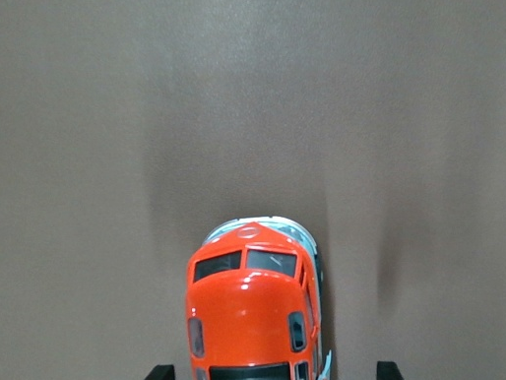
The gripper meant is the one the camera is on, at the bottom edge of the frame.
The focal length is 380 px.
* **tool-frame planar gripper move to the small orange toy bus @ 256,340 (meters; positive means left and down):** (0.004, -0.030)
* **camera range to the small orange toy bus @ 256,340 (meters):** 0.124
